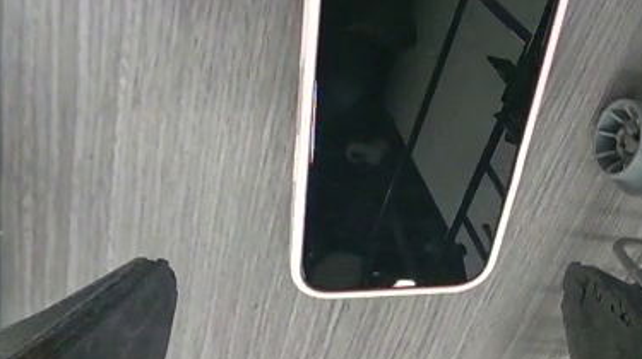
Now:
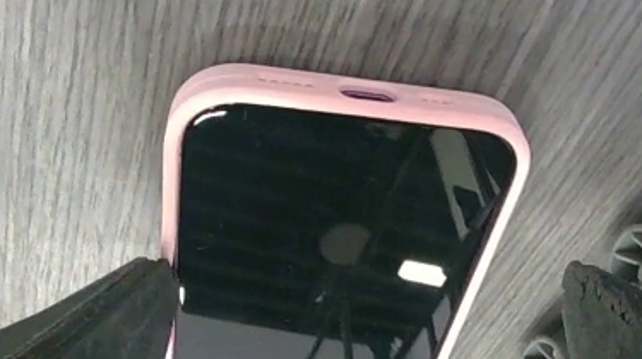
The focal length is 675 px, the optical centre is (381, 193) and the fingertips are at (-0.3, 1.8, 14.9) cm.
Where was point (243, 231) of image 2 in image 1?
out of view
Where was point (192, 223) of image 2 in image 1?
out of view
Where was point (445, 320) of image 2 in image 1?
[525, 105]
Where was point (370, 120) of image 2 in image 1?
out of view
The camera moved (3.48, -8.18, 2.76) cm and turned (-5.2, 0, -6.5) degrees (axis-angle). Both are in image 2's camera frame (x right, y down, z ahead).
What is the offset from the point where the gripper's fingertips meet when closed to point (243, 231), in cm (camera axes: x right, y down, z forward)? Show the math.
Match in image 1: out of view, so can't triangulate
Estimated depth ≈ 14.7 cm
Right of the camera = (x - centre x) × depth / focal length = (243 - 381) × 14.7 / 675 = -3.0 cm
Down from the camera = (y - centre y) × depth / focal length = (231 - 193) × 14.7 / 675 = 0.8 cm
From the fingertips = (right, down, depth) - fingertips = (-3.0, 0.8, 14.7) - (-0.3, 1.8, 14.9) = (-2.7, -1.0, -0.2) cm
Between the fingers? maybe
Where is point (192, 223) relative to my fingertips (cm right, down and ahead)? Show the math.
Match in image 1: out of view, so can't triangulate
Estimated depth ≈ 14.3 cm
Right of the camera = (x - centre x) × depth / focal length = (192 - 381) × 14.3 / 675 = -4.0 cm
Down from the camera = (y - centre y) × depth / focal length = (223 - 193) × 14.3 / 675 = 0.6 cm
From the fingertips = (right, down, depth) - fingertips = (-4.0, 0.6, 14.3) - (-0.3, 1.8, 14.9) = (-3.7, -1.2, -0.6) cm
Between the fingers? maybe
